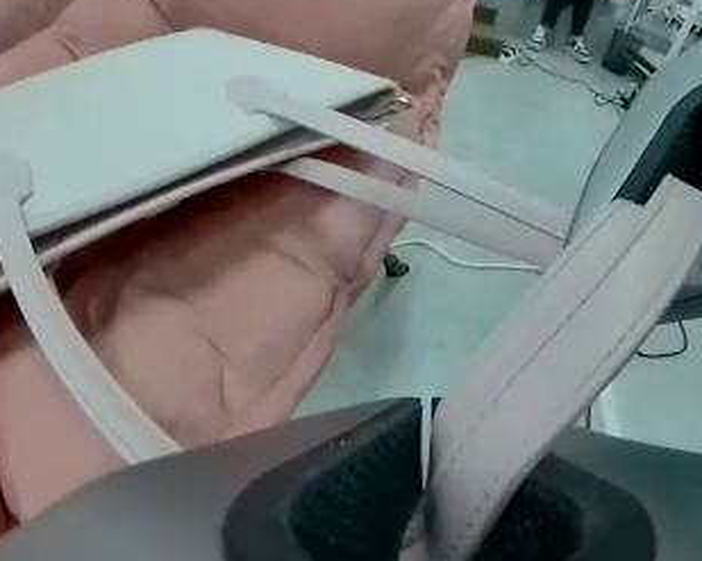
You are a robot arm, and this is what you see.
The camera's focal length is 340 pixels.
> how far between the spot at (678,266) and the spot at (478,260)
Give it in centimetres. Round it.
71cm
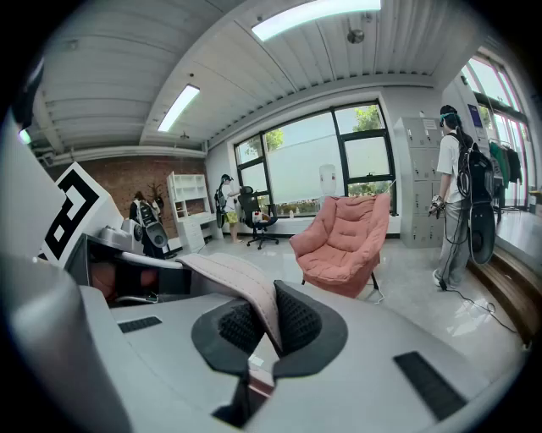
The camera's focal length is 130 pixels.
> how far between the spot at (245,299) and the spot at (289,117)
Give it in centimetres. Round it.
320cm
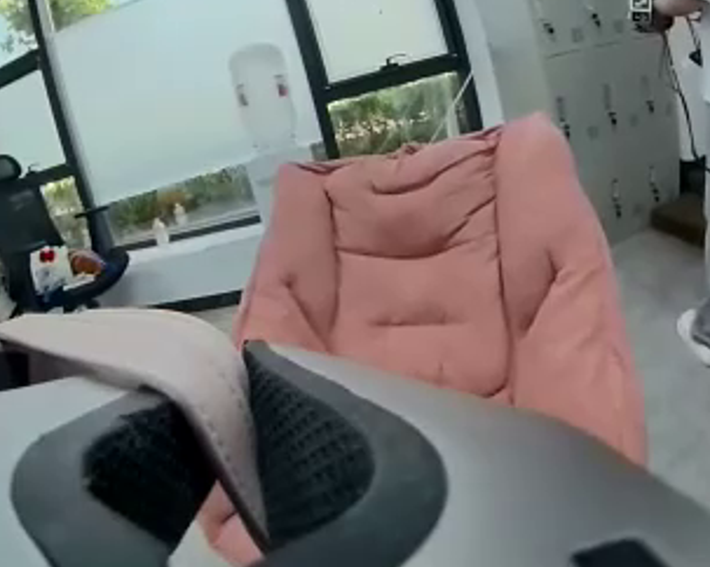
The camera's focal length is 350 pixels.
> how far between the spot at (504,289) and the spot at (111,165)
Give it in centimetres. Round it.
232cm
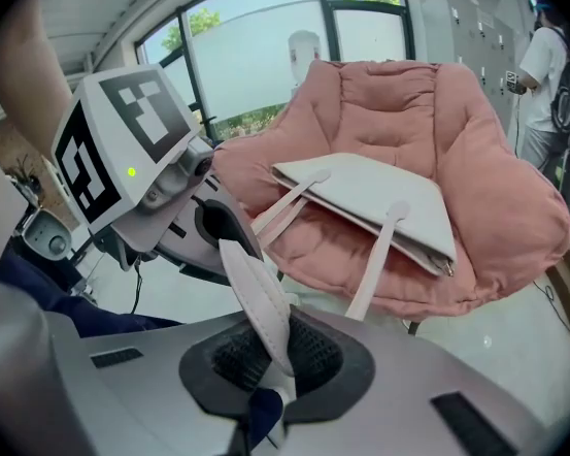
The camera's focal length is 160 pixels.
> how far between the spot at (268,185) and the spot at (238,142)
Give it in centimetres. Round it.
11cm
